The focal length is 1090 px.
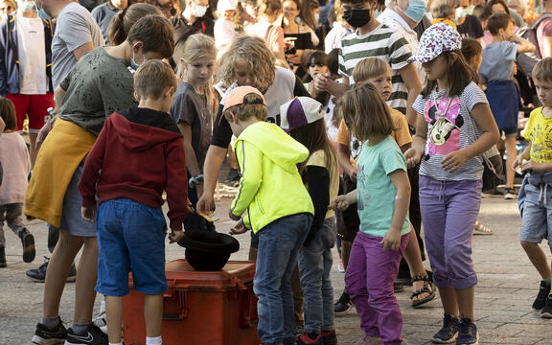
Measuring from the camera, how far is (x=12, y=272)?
333 inches

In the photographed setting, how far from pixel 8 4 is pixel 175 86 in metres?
9.71

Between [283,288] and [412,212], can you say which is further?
[412,212]

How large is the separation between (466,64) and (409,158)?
24.3 inches

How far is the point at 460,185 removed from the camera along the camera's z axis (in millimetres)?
5975

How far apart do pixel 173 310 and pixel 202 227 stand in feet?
3.67

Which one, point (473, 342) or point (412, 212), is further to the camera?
point (412, 212)

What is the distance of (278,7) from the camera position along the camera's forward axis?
14.5 m

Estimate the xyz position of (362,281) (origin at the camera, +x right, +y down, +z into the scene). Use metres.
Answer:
(0.46, 0.57, 5.72)

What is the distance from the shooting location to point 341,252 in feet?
24.4

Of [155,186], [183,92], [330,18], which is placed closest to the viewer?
[155,186]

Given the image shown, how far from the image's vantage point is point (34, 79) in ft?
41.5

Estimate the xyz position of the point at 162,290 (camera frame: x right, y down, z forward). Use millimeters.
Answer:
(-570, 594, 5454)

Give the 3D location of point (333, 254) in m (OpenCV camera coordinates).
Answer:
(0.49, 0.69, 9.21)

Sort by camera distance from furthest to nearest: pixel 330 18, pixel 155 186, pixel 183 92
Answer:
pixel 330 18, pixel 183 92, pixel 155 186

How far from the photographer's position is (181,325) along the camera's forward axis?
18.7 feet

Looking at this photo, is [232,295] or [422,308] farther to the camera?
[422,308]

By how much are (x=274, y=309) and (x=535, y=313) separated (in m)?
2.09

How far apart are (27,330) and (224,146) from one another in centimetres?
166

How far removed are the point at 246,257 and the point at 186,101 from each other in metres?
2.57

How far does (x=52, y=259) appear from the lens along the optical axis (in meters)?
6.10

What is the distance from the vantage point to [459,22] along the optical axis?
1419cm

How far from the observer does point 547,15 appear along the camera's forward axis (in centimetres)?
1518
